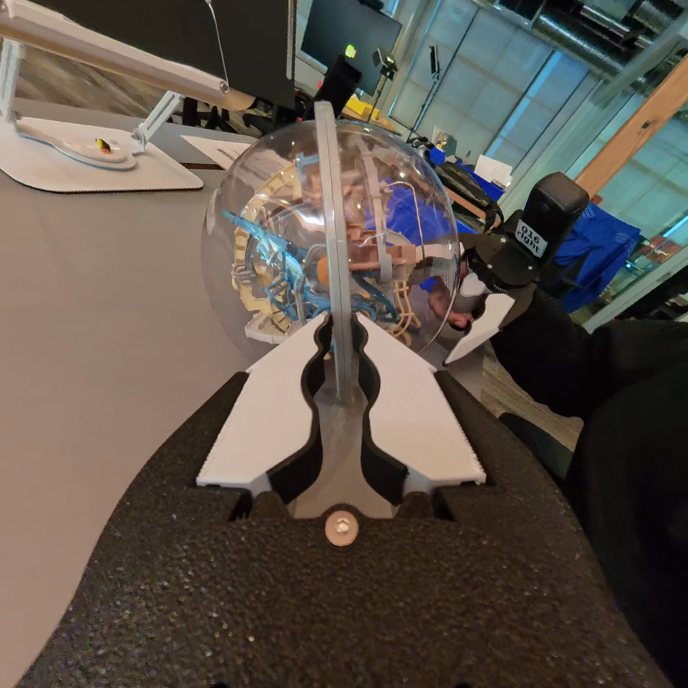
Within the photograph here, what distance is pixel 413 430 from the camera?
75mm

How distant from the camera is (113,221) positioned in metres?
0.313

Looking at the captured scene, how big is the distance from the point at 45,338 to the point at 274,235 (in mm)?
187

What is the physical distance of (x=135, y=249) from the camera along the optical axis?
0.981ft

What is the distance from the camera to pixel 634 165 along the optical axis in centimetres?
480.7

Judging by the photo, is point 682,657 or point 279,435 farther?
point 682,657

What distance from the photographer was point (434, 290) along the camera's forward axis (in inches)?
6.80

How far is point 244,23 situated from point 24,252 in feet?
1.198

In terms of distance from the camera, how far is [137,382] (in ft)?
0.684

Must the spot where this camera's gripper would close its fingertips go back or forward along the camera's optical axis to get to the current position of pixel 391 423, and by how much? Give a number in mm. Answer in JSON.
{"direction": "back", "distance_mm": 76}

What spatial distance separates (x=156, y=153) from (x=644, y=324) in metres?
0.757

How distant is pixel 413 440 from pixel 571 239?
2472 mm

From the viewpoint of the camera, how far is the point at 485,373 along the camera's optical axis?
78.63 inches

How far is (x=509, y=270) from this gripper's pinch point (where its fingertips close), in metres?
0.244

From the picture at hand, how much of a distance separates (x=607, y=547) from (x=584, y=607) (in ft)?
1.058

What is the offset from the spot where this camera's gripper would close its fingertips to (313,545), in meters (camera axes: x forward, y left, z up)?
(-0.103, 0.005, -0.049)

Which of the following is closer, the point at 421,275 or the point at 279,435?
the point at 279,435

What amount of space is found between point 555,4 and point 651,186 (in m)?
3.127

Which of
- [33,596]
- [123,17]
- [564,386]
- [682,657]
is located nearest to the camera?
[33,596]

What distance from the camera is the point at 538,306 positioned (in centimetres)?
40.5

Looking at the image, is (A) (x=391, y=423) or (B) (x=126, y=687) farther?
(A) (x=391, y=423)

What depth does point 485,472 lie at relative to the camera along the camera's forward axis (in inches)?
2.57

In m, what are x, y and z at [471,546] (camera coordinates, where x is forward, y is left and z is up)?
(0.050, -0.022, -0.035)

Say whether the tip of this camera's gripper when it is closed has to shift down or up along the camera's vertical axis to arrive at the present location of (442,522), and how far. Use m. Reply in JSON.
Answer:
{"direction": "down", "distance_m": 0.047}

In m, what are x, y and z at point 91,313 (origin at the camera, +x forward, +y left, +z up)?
(0.229, 0.200, 0.024)

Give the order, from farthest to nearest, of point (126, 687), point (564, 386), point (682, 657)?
point (564, 386) > point (682, 657) > point (126, 687)

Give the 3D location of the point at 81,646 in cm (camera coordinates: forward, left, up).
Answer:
(4.2, 3.8, -4.4)
